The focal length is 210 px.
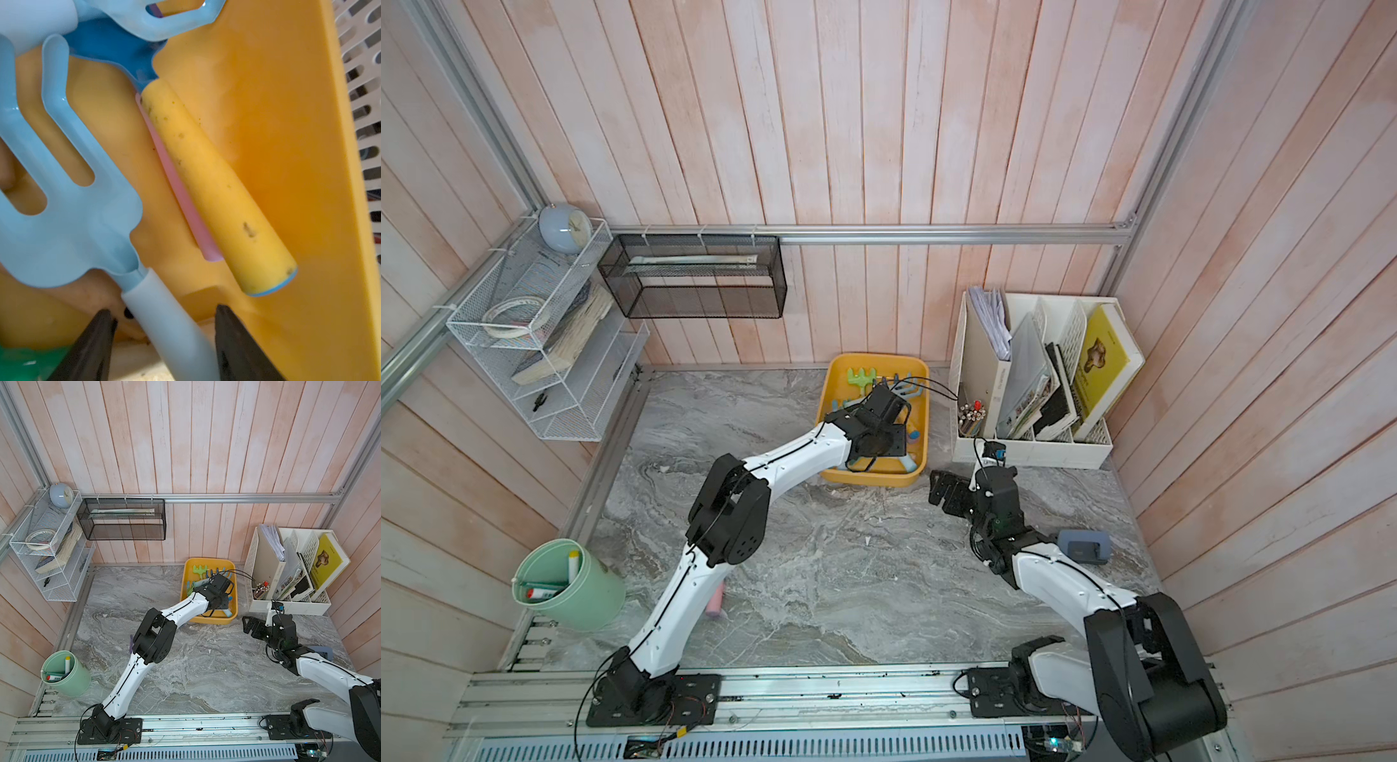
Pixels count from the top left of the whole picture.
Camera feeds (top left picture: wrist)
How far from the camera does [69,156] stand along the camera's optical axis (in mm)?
108

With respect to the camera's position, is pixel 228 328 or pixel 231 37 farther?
pixel 231 37

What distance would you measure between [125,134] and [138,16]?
0.06 m

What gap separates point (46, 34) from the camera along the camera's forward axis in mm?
98

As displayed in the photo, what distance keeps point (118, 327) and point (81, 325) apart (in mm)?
22

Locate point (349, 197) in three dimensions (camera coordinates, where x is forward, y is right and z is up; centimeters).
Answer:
(8.2, 5.4, -0.2)

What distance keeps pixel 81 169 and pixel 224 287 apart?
106 mm

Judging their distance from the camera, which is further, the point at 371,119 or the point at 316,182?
the point at 371,119

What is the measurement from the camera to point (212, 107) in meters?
0.14

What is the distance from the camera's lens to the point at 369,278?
79 millimetres

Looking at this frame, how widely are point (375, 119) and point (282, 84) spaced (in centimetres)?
6.3

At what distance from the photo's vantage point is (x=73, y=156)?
10.9cm

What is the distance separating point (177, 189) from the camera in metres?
0.12

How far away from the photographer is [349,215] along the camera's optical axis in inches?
3.24

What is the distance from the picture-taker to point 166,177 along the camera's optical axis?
125mm

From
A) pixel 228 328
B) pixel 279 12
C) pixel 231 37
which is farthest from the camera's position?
pixel 231 37

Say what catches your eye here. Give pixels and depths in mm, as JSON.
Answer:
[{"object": "pale blue hand rake", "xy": [48, 210], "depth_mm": 84}]

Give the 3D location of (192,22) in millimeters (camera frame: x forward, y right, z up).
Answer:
(127, 0, 91)
